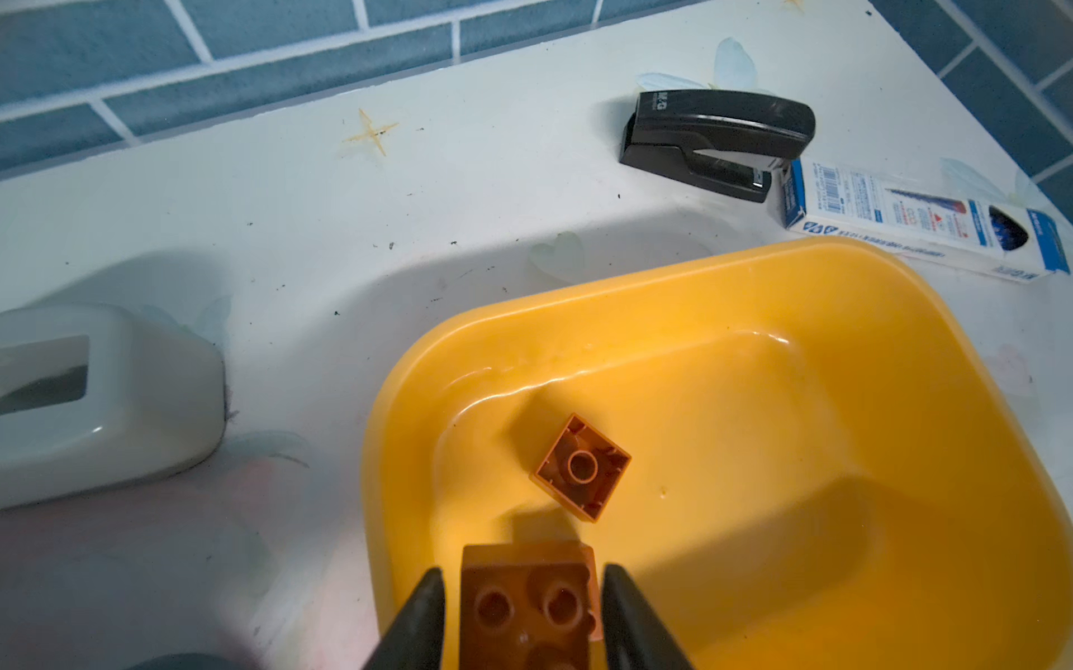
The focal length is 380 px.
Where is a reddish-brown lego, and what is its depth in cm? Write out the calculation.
Pixel: (579, 473)
Endpoints: (551, 447), (612, 490)
Span in the image = √((612 - 551)² + (490 - 447)²) = 75 px
Real span ≈ 3.2 cm
Depth = focal length × real span / span in the image = 380 × 3.2 / 75 = 16.2 cm
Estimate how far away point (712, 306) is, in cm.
18.5
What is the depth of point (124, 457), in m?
0.14
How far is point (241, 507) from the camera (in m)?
0.16
